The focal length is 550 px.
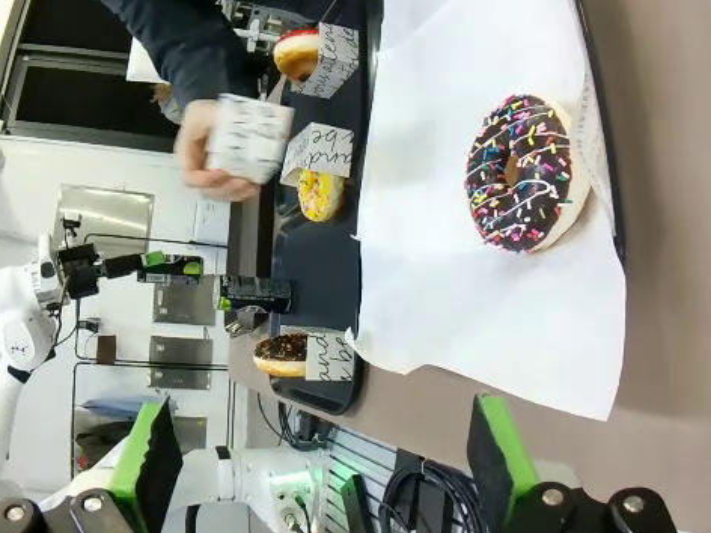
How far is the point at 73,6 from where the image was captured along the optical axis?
3082mm

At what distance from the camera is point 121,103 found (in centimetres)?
317.2

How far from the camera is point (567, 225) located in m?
0.299

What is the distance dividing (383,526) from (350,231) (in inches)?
17.87

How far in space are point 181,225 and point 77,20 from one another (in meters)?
1.677

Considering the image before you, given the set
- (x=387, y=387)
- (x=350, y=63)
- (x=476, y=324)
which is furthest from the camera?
(x=350, y=63)

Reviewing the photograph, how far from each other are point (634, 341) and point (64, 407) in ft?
10.018

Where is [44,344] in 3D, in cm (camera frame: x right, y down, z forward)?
(-51.7, 13.4, 80.3)

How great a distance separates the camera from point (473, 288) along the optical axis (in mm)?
405

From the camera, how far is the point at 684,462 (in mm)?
235

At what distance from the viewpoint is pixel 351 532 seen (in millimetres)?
857

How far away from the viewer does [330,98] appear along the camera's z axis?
2.380ft

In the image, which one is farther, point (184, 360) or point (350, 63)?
point (184, 360)

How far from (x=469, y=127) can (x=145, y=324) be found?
9.239 feet

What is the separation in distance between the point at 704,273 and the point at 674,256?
2.2 cm

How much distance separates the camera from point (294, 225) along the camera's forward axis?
0.808 m

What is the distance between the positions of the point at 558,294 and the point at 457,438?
0.153m

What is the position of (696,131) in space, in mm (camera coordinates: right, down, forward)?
(185, -70, 248)

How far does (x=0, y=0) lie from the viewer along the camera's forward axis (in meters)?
2.606

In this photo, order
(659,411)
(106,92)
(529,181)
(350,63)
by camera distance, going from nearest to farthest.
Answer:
(659,411) → (529,181) → (350,63) → (106,92)

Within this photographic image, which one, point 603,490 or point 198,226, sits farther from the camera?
point 198,226

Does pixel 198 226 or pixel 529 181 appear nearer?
pixel 529 181

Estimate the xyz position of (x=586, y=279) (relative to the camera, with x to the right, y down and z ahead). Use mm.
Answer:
(139, 8, 307)
